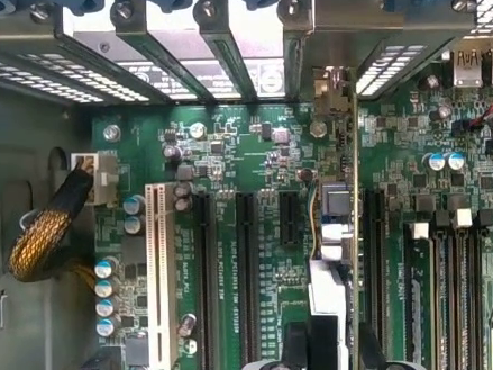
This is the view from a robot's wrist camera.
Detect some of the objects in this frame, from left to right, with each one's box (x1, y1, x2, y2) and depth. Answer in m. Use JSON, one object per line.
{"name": "blue silver capacitor", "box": [94, 256, 119, 279], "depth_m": 0.208}
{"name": "blue silver capacitor", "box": [95, 296, 119, 317], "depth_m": 0.208}
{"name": "blue silver capacitor", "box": [97, 316, 120, 337], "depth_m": 0.208}
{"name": "blue silver capacitor", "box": [122, 195, 146, 216], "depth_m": 0.210}
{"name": "black PCIe slot", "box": [236, 193, 261, 364], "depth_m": 0.214}
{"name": "black PCIe slot", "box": [362, 190, 387, 351], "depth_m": 0.214}
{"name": "blue silver capacitor", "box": [422, 153, 446, 172], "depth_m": 0.212}

